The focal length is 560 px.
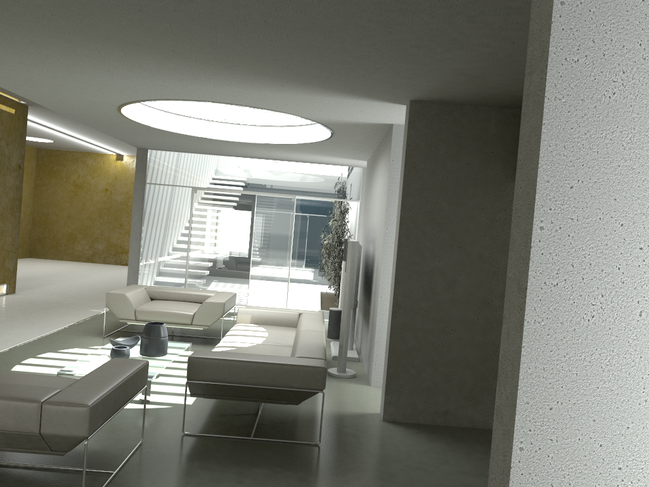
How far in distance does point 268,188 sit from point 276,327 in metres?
3.89

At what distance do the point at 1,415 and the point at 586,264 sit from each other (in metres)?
2.82

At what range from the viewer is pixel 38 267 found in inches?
564

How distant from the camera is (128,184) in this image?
1678cm

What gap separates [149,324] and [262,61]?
2874 mm

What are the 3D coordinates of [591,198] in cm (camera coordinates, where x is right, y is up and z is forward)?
(83, 14, 176)

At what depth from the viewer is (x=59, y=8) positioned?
3212 millimetres

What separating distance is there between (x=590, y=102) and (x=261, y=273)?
27.0ft

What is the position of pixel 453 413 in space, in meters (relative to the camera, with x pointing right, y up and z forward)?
(1.09, -1.43, 4.75)

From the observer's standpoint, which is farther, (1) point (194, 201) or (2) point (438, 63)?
(1) point (194, 201)

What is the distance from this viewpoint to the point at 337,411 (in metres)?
4.90

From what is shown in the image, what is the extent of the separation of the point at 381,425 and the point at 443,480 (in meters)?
1.00

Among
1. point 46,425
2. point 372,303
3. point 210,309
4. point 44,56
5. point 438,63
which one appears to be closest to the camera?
point 46,425

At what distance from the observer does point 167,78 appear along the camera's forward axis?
4.65 meters

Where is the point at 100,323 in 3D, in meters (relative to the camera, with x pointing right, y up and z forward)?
(-3.15, -1.12, 7.91)

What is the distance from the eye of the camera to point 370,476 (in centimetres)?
364

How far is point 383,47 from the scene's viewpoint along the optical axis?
3415 millimetres

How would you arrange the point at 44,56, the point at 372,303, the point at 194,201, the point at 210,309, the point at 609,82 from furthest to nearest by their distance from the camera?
the point at 194,201 → the point at 210,309 → the point at 372,303 → the point at 44,56 → the point at 609,82

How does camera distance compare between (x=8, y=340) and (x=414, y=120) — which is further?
(x=8, y=340)

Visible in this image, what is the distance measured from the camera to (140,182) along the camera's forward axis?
967 cm

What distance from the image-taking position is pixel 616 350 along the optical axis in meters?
1.77

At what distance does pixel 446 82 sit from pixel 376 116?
1460 millimetres
